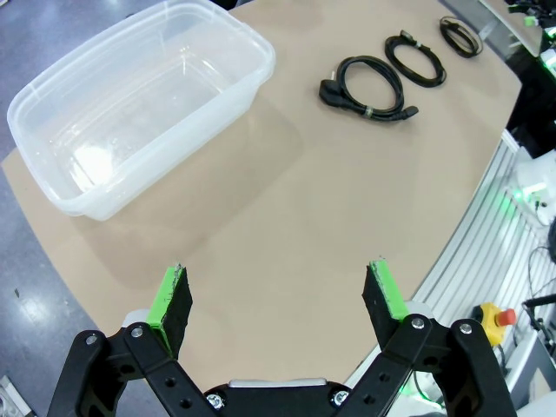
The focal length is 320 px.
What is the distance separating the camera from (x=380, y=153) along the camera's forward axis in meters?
0.500

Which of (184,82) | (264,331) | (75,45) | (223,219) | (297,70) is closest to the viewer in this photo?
(264,331)

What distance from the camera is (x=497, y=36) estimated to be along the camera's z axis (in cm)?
128.5

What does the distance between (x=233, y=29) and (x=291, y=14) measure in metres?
0.257

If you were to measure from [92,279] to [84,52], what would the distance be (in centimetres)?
30.7

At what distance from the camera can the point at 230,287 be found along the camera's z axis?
0.389m

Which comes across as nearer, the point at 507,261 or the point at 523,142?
the point at 507,261

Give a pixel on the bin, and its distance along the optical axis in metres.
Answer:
(140, 97), 0.434 metres

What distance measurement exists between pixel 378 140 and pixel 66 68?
0.497 meters

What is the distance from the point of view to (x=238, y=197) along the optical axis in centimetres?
42.7

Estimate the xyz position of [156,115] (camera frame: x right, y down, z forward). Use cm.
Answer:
(-18.0, -14.7, 43.1)

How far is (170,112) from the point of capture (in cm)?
43.7

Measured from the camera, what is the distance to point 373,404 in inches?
2.57

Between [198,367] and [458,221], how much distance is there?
0.479m

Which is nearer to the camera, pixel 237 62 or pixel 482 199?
pixel 237 62

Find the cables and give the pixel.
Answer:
[369,82]

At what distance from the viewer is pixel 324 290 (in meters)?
0.413

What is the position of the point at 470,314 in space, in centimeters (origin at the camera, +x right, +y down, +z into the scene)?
(44.9, 23.6, 61.2)

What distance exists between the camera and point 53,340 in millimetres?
1015
